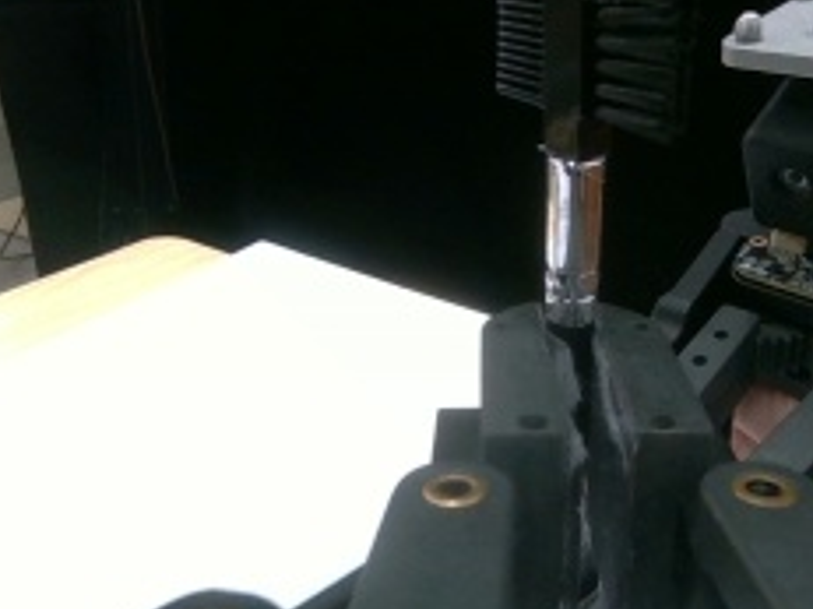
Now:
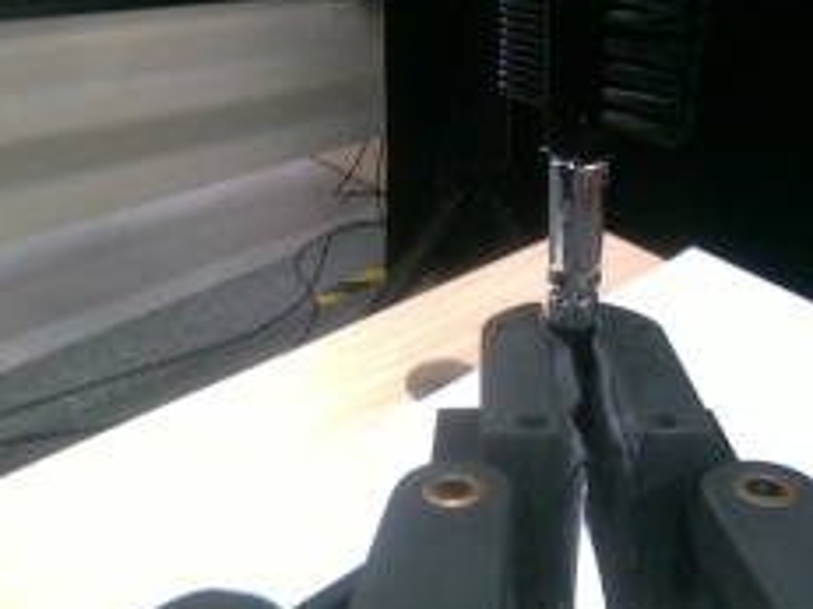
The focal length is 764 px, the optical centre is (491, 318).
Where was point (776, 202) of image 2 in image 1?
[431, 209]
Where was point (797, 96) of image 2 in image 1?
[429, 107]
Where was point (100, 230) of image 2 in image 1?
out of view
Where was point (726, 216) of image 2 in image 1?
[391, 229]
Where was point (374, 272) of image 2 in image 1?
hidden
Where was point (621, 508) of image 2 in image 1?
on the gripper
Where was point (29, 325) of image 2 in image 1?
out of view
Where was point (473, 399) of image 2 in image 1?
out of view
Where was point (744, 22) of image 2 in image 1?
[371, 41]
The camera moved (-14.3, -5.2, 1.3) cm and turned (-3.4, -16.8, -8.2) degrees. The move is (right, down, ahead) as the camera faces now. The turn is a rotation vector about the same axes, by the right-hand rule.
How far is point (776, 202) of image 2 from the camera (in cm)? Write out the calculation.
In image 1: (431, 209)
Lens distortion: small
Corrected for the turn = (431, 209) rotated by (3.4, 16.8, 8.2) degrees = (678, 168)
Parallax in x = 678 - 776 = -98 px
Pixels from centre = 678 - 491 = 187 px
Depth = (focal length × move right - pixels from centre × move ahead) / parallax = (764 × (-14.3) - 187 × 1.3) / (-98) = (-10925.2 - 243.1) / (-98) = -11168.3 / (-98) = 114.0 cm
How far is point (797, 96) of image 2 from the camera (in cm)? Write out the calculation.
In image 1: (429, 107)
Lens distortion: small
Corrected for the turn = (429, 107) rotated by (3.4, 16.8, 8.2) degrees = (692, 61)
Parallax in x = 692 - 797 = -105 px
Pixels from centre = 692 - 491 = 201 px
Depth = (focal length × move right - pixels from centre × move ahead) / parallax = (764 × (-14.3) - 201 × 1.3) / (-105) = (-10925.2 - 261.3) / (-105) = -11186.5 / (-105) = 106.5 cm
